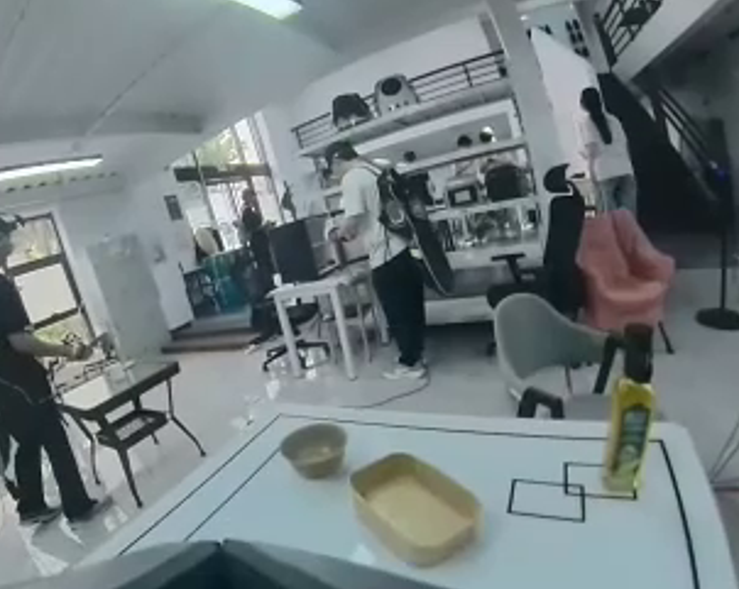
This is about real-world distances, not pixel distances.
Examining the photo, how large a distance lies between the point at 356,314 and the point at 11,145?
3.32 m

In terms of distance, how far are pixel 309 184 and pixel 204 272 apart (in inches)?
82.88

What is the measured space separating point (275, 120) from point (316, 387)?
3.80 meters

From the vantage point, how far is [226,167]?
481.3 cm

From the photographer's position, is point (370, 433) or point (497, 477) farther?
point (370, 433)

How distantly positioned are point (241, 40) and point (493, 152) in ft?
7.02

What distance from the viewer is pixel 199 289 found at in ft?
16.03

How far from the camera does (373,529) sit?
1.407ft

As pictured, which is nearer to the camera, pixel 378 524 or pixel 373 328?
pixel 378 524

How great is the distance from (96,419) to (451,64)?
262.62 inches

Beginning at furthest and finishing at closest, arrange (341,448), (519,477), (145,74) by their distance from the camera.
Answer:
(145,74)
(341,448)
(519,477)

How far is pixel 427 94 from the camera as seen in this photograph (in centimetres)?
595.4

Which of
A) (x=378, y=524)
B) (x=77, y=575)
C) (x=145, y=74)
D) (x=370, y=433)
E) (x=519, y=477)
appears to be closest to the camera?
(x=77, y=575)

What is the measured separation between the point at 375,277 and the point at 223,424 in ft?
4.80

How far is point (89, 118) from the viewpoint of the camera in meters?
2.64

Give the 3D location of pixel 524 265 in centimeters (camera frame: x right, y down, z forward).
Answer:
(114.2, -22.6, 288.0)

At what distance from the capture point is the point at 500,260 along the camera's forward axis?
9.531ft

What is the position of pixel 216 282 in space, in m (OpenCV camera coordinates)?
(-2.057, -0.214, 4.811)

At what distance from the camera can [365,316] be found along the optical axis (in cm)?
337.8

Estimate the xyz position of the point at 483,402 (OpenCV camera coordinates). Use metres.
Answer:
(0.695, 0.609, 2.244)

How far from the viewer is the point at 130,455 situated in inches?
78.18

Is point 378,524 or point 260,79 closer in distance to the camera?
point 378,524

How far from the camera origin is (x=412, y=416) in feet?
2.32
